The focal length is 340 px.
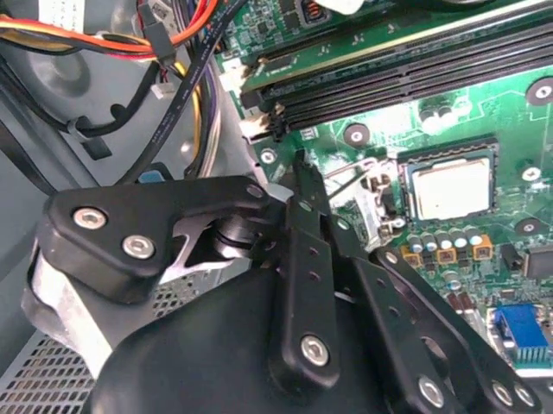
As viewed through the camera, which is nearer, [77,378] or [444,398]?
[444,398]

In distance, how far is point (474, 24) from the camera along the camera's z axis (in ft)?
0.40

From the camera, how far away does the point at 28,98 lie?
0.18 meters

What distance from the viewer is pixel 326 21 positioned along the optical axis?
12.7 centimetres

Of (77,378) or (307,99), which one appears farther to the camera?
(307,99)

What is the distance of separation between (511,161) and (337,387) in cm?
14.6

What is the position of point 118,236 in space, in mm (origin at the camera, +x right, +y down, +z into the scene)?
(-33, 7, 72)

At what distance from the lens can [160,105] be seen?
0.582 ft

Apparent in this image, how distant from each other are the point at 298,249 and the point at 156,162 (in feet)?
0.45

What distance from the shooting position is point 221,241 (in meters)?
0.11

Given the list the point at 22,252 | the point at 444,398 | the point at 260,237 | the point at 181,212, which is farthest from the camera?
the point at 22,252

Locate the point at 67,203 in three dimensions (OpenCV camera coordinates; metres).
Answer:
(-0.045, 0.000, 0.073)

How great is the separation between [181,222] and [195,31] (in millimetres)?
66

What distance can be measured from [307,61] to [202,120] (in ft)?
0.20

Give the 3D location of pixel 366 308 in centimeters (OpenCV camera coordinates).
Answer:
(2.3, 2.6, 8.5)

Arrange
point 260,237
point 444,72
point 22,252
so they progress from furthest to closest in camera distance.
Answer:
point 22,252 > point 444,72 > point 260,237

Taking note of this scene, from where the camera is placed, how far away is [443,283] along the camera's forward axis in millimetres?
214

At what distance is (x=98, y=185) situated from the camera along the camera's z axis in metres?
0.21

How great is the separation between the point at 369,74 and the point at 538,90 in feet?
0.23

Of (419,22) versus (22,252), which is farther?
(22,252)

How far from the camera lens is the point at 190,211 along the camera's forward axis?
91mm

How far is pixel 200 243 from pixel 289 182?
5.3cm

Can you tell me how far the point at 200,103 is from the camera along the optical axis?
0.504 feet
